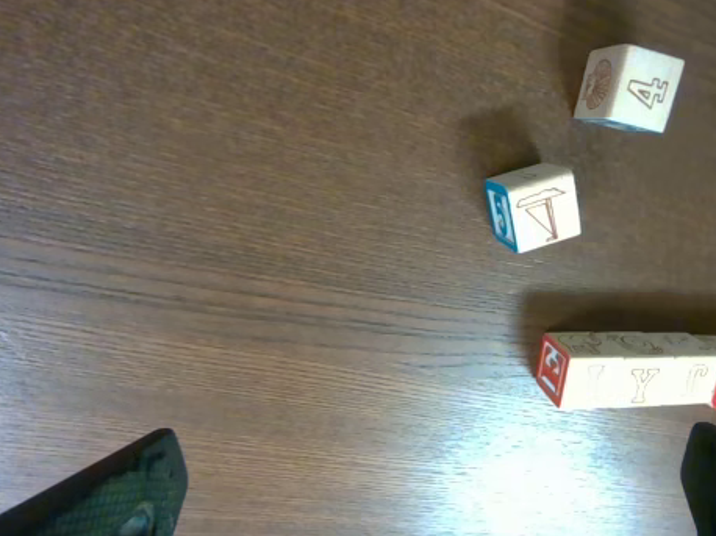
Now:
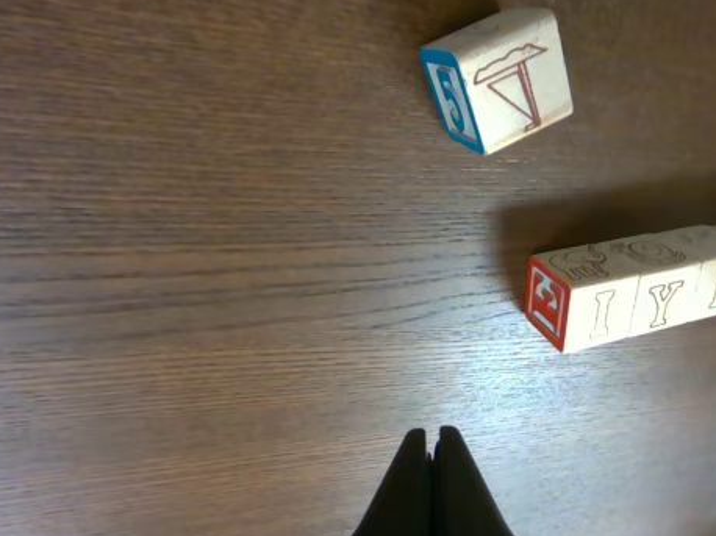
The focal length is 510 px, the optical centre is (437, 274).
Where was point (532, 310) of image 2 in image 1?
[541, 375]
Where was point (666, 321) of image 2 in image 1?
[645, 400]
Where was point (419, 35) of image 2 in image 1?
[486, 171]
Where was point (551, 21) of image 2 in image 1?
[569, 175]
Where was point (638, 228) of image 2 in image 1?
[631, 327]
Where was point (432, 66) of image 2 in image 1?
[491, 192]
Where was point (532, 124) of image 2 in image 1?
[551, 237]
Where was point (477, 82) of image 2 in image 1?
[518, 206]
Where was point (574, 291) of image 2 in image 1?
[572, 360]
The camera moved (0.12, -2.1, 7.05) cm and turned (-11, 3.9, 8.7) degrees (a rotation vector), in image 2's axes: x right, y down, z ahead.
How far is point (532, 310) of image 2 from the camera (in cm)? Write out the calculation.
Same point in image 1: (541, 375)
Lens distortion: small
With the camera's turn undone = (541, 375) rotated by (11, -3.9, -8.7) degrees = (510, 262)
Shift in y = 262 - 310 = -48 px
Pixels from centre = 262 - 274 = -12 px
Depth = (focal length · move down - pixels from centre · move ahead) / shift = (510 · (-2.1) - (-12) · 7.05) / (-48) = (-1071 - (-84.6)) / (-48) = -986.4 / (-48) = 20.6 cm
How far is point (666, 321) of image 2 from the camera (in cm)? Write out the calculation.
Same point in image 1: (645, 400)
Lens distortion: small
With the camera's turn undone = (645, 400) rotated by (11, -3.9, -8.7) degrees = (610, 270)
Shift in x = 610 - 666 = -56 px
Pixels from centre = 610 - 437 = 173 px
Depth = (focal length · move right - pixels from centre · move ahead) / shift = (510 · 0.12 - 173 · 7.05) / (-56) = (61.2 - 1219.65) / (-56) = -1158.45 / (-56) = 20.7 cm
